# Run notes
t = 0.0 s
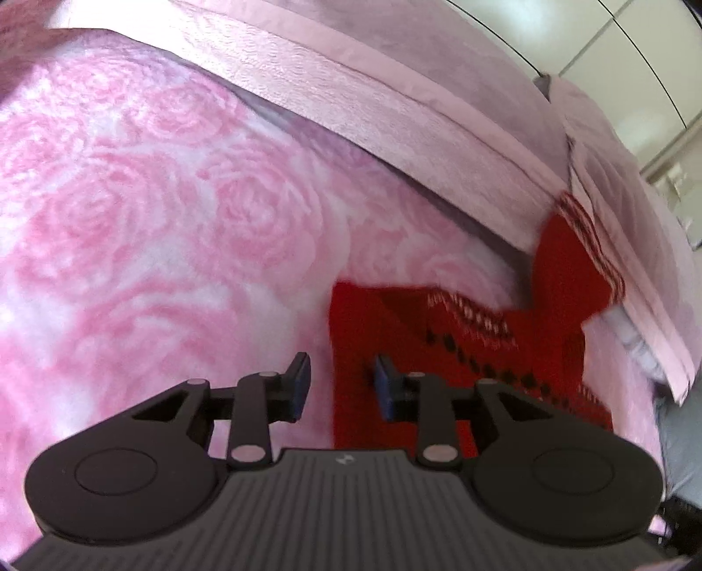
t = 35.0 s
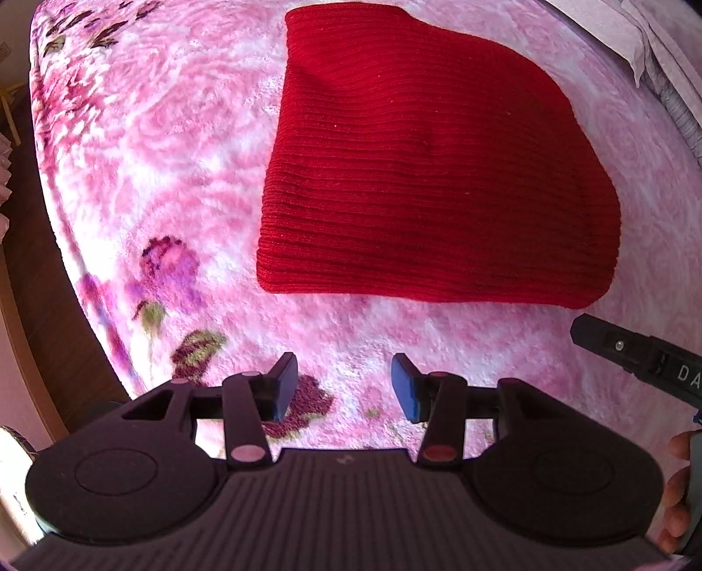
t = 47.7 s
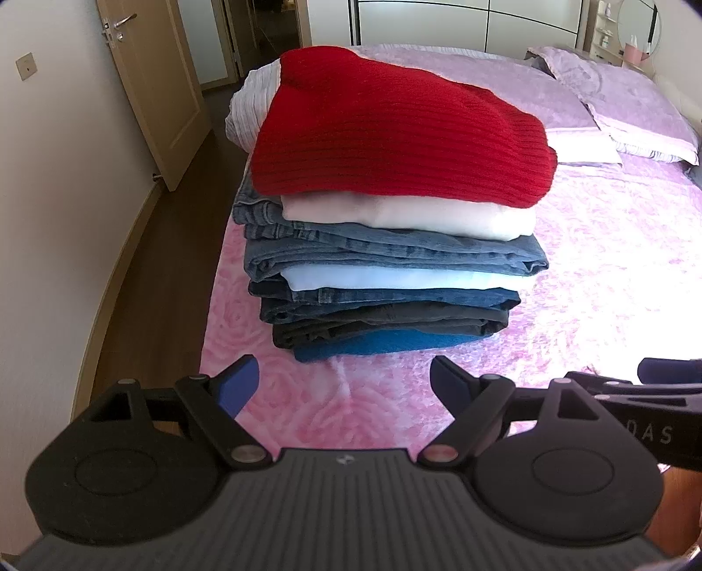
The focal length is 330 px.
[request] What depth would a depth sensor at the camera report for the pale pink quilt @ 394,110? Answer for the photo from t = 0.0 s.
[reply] 25.5 cm
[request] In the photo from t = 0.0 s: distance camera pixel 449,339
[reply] 21.8 cm
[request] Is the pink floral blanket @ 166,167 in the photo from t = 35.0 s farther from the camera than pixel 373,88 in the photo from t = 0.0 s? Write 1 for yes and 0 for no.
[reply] 0
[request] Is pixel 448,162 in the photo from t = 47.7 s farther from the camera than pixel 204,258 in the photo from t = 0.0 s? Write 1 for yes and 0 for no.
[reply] 1
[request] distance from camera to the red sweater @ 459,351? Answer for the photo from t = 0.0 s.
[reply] 22.7 cm
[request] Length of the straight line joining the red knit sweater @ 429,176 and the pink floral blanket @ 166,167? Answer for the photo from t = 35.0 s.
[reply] 18.8 cm
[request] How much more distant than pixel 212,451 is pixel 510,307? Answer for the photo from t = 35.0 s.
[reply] 3.5 cm
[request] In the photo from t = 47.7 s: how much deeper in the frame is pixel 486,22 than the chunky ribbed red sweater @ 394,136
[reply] 120.5 cm
